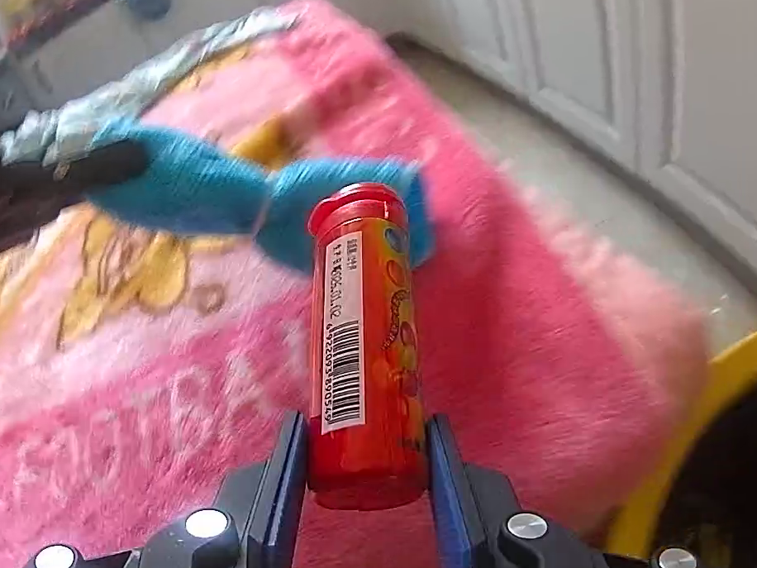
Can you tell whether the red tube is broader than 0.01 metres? yep
